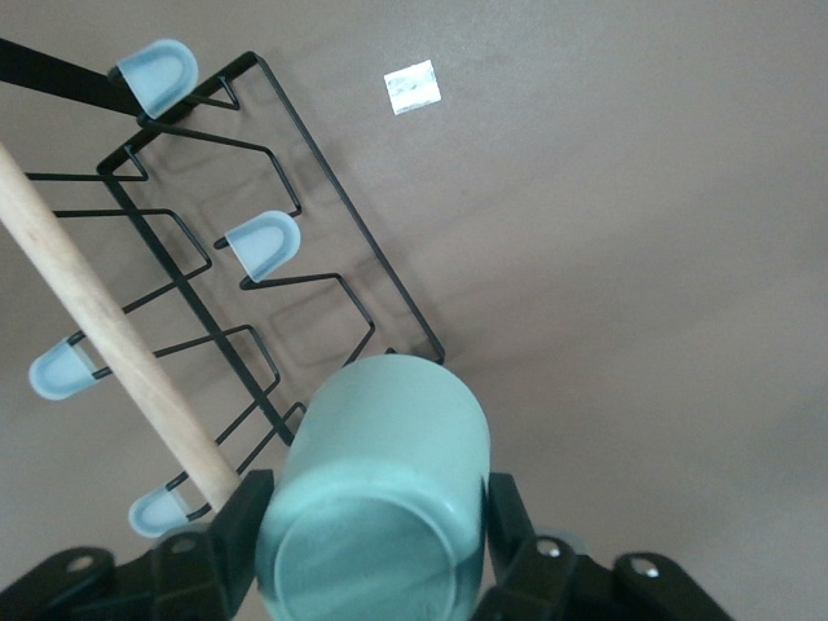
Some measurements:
- To place the green cup at the small white tag, would a person move it down or up in the picture?
- up
- Sideways direction to move the gripper away from the small white tag?
- left
- Thinking about the green cup, would the small white tag need to go farther away from the camera or closer to the camera to end up in the same spot?
- closer
